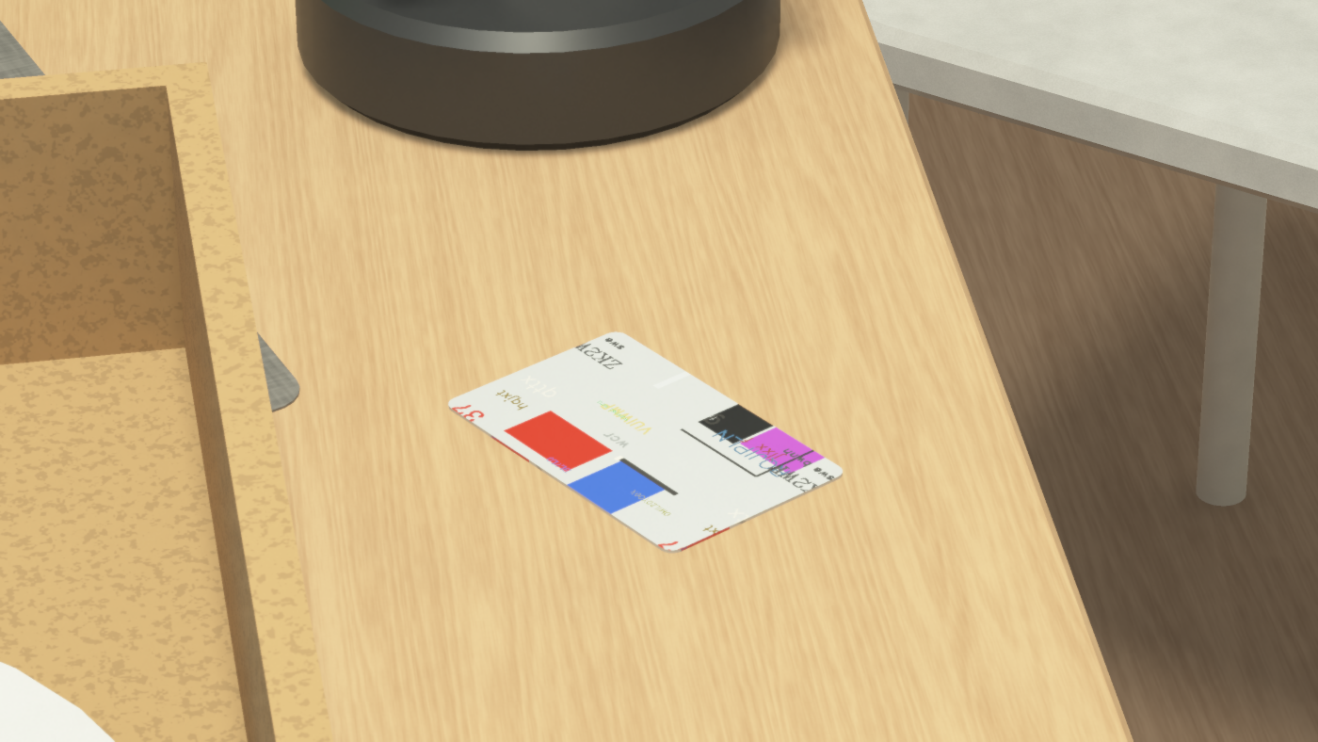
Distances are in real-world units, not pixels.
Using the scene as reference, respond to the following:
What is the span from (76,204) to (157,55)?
0.175 m

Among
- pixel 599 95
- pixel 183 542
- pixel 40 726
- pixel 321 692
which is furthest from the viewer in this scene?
pixel 599 95

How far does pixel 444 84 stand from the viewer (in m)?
1.169

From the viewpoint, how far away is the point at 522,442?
1052 millimetres

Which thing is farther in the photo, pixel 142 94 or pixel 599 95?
pixel 599 95

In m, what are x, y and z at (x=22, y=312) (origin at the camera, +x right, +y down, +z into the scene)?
(-0.154, -0.014, 1.073)

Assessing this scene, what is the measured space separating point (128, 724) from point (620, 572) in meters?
0.122

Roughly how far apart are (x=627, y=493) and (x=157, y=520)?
109mm

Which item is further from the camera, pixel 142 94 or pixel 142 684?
pixel 142 94

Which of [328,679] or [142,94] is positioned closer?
[328,679]

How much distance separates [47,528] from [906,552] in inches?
7.73

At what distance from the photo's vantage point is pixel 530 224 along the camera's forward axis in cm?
114.5

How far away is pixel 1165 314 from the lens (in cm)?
266.2

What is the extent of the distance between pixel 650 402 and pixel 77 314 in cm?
14.1

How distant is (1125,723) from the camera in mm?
956

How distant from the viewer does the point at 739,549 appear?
1.013 m

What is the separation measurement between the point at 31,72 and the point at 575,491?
0.867 ft

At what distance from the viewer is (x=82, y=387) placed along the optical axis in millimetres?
1070

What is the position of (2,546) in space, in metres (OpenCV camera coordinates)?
(-0.149, 0.040, 1.010)

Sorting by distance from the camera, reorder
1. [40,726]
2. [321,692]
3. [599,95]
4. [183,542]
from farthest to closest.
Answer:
1. [599,95]
2. [183,542]
3. [40,726]
4. [321,692]

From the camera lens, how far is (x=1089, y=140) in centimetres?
192.7

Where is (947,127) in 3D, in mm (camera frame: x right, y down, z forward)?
(186, -157, 2869)

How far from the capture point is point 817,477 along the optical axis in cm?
103.8
